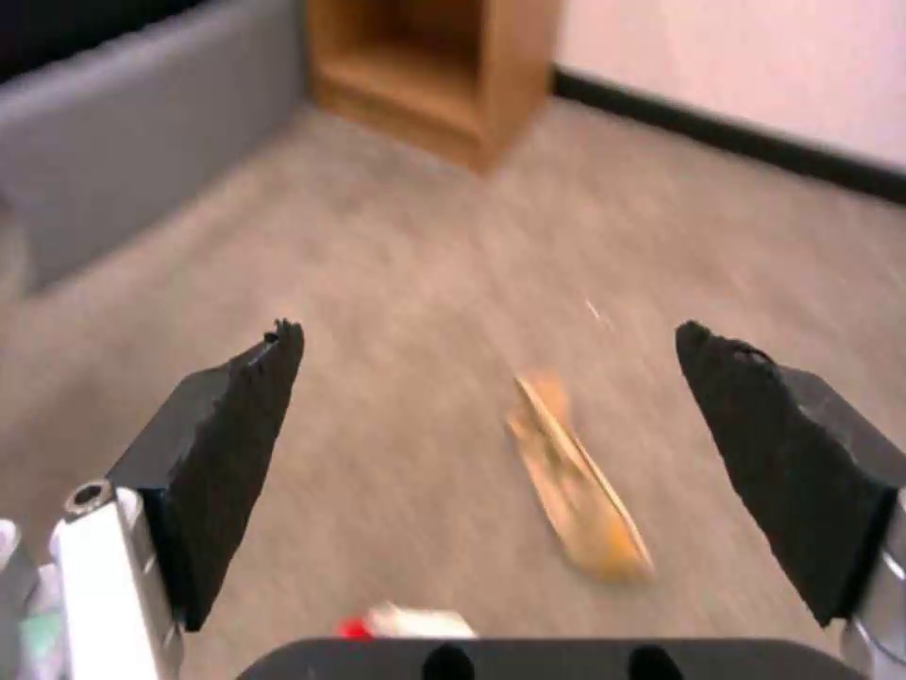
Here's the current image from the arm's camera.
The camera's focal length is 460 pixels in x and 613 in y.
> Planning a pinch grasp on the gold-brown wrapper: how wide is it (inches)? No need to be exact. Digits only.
3
